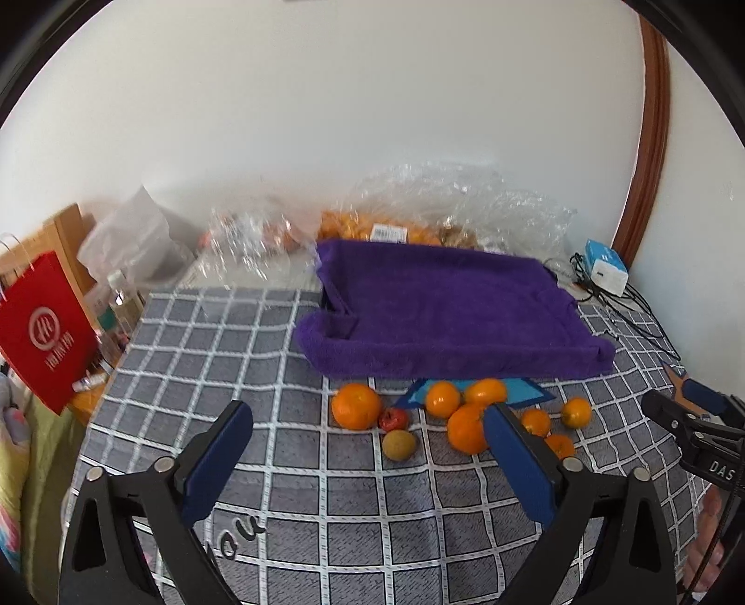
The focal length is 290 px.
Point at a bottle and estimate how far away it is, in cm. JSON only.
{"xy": [125, 303], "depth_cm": 33.5}
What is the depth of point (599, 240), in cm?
53.8
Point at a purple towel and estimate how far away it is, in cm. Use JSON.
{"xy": [415, 312], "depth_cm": 33.6}
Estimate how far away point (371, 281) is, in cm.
37.8
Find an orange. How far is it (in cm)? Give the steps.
Pixel: (355, 406)
Opposite edges: (331, 406), (381, 406)
Span in pixels = 381 - 331 = 50 px
Actual span ≈ 3.9 cm
Distance from the camera = focal length · actual span / span in pixels = 290 · 3.9 / 50 = 22.6 cm
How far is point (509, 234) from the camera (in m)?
0.45
